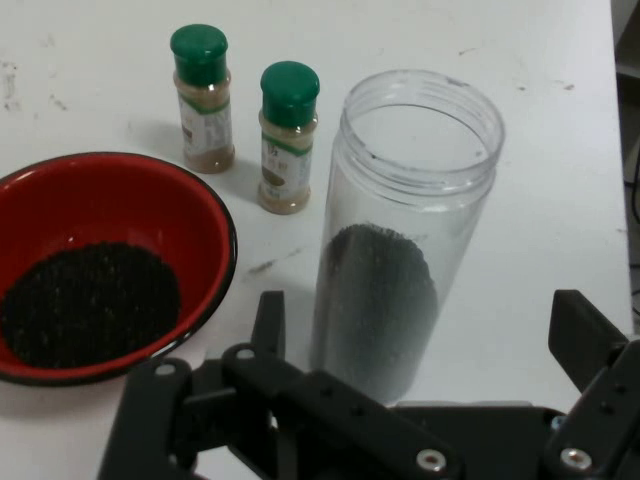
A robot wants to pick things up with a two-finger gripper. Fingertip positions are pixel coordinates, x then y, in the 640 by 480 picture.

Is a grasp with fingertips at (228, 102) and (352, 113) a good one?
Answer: Yes

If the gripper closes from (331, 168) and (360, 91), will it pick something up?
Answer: No

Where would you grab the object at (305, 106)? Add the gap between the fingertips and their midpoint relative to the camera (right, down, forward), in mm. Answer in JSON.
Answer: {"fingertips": [[241, 116], [334, 121]], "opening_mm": 60, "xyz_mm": [-21, -78, 389]}

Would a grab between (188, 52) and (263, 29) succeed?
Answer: No

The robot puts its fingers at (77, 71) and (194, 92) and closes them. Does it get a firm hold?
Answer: No

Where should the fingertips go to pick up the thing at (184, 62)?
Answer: [[157, 80], [246, 77]]

